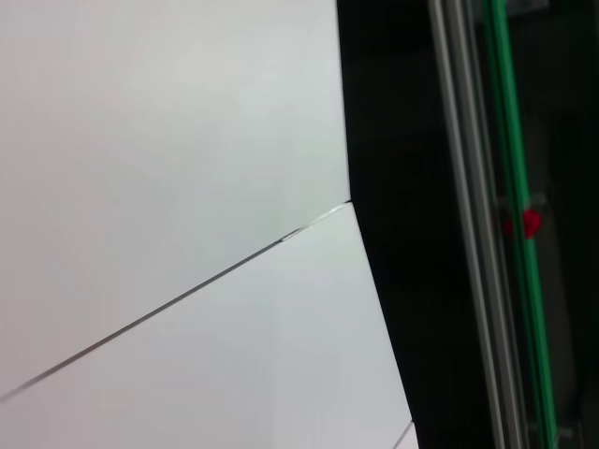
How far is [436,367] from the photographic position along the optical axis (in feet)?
9.04

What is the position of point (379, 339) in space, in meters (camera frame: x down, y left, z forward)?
(0.183, -0.140, 0.930)

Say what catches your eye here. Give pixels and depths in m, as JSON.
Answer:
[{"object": "green strip", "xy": [510, 187], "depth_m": 2.039}]

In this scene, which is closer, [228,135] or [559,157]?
[228,135]

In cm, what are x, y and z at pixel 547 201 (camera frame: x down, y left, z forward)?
(-9.9, -98.2, 222.8)

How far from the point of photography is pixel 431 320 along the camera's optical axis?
105.75 inches

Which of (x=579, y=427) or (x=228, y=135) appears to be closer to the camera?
(x=228, y=135)

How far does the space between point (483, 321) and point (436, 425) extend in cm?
90.7

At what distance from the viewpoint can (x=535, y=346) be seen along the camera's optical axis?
220.3 centimetres

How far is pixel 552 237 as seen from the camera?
233.5cm

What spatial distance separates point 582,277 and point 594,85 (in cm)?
79.2

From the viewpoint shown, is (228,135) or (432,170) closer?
(228,135)

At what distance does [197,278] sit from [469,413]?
7.964 ft

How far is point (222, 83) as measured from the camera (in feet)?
2.20

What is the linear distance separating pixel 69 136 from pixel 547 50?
2.10m

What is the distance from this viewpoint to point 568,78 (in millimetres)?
2186

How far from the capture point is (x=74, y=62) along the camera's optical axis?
0.51 meters

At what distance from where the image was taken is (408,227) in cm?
260.1
